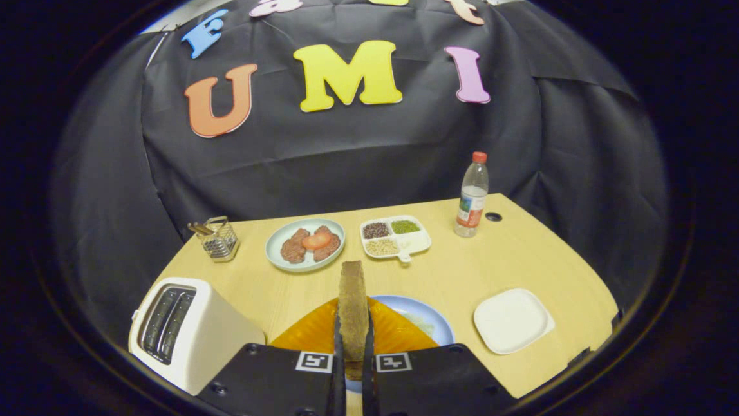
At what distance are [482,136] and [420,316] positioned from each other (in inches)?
32.02

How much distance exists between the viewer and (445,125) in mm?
699

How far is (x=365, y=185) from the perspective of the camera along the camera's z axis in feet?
2.526

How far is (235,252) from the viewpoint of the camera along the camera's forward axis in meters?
0.483

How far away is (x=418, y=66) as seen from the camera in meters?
0.578

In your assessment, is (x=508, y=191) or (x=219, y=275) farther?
(x=508, y=191)

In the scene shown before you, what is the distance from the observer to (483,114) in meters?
0.682

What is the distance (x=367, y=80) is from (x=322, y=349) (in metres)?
0.791

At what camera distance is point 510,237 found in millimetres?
466

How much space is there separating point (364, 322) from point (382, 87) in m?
0.768

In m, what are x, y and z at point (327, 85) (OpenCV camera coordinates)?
(-0.141, -0.491, 0.596)

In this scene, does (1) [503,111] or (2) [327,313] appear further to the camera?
(1) [503,111]

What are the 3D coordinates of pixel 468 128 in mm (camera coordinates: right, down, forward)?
(407, -369, 714)

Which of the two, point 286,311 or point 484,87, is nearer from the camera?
point 286,311

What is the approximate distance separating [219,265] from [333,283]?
1.078ft

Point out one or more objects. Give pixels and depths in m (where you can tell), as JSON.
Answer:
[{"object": "white toaster", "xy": [201, 339]}, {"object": "white square tray", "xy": [513, 320], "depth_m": 0.233}, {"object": "plastic bottle", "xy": [472, 195], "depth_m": 0.437}, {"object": "small wire holder", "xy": [219, 237]}, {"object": "tomato slice", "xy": [322, 241], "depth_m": 0.488}, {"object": "blue plate", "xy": [441, 324], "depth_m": 0.254}]

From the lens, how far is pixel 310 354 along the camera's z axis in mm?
61

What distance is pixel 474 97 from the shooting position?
634mm
